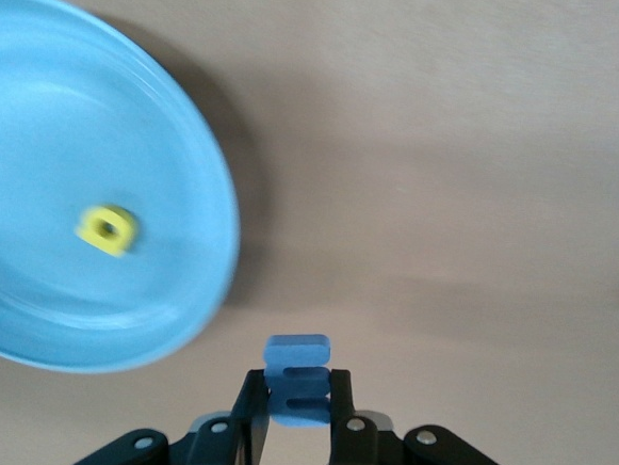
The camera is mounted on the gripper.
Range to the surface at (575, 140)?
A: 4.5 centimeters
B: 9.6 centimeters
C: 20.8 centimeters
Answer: C
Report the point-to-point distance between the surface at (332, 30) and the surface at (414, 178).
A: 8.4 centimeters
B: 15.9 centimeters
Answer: A
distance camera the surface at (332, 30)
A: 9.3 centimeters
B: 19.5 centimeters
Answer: B
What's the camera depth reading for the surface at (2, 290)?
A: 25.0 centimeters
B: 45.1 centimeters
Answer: A
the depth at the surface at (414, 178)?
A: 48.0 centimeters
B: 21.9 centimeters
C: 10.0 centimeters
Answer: B
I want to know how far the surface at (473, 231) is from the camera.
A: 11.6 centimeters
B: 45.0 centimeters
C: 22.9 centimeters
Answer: C
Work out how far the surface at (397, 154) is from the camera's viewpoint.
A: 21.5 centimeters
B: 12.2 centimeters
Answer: A
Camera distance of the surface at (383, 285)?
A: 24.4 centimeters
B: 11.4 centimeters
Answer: A
